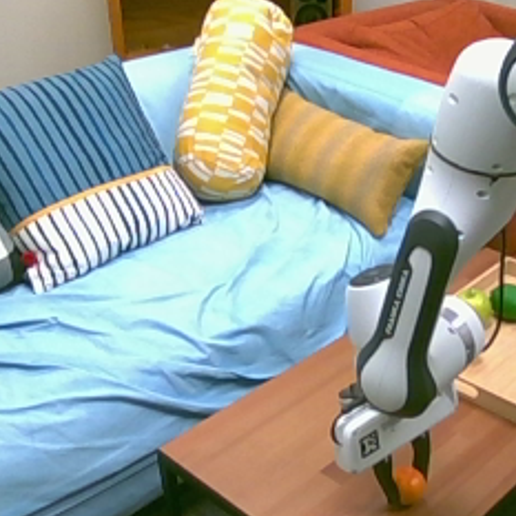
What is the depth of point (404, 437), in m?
1.190
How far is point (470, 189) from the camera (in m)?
0.897
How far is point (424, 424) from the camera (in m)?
1.208
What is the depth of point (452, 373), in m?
1.016
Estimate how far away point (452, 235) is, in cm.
90.1
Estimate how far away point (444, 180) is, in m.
0.909
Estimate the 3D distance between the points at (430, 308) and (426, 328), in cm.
2.4
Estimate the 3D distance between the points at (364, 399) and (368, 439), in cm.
5.4
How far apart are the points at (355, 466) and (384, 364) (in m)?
0.210
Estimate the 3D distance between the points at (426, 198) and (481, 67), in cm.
14.5
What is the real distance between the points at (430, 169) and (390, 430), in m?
0.386
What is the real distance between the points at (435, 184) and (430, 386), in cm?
22.3
